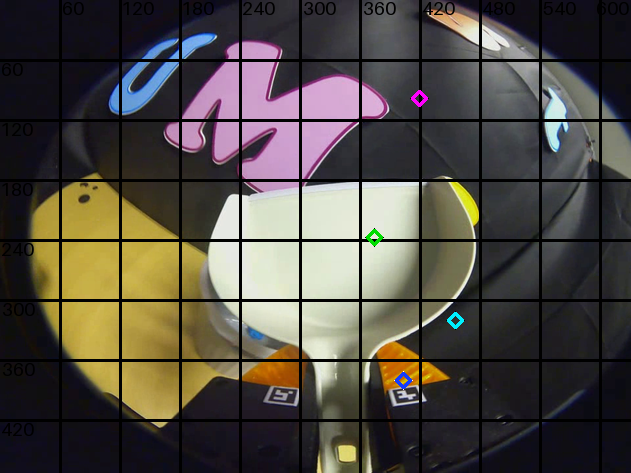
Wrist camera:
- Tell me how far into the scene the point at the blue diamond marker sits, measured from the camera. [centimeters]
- 7.0 cm
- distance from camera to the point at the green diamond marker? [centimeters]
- 16.5 cm
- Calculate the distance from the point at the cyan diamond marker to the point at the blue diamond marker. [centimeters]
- 64.4 cm
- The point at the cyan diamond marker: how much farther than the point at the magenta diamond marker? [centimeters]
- 25.1 cm
